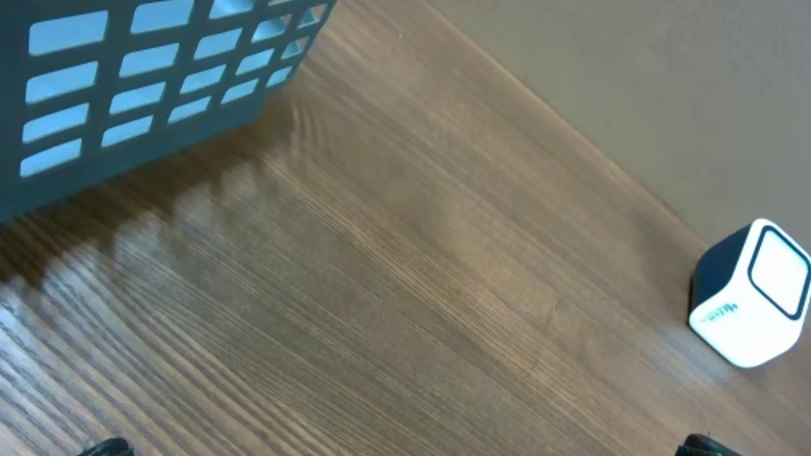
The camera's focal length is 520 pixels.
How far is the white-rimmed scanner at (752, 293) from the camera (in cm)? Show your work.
Actual span: about 11.9 cm
Edges: (709, 250), (797, 338)
Span in pixels = sqrt((797 - 709)^2 + (338 - 250)^2) = 124 px
Distance from the camera = focal length * actual span / span in pixels = 520 * 11.9 / 124 = 49.9 cm
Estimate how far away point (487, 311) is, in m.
0.377
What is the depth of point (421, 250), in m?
0.377
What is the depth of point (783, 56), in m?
0.500
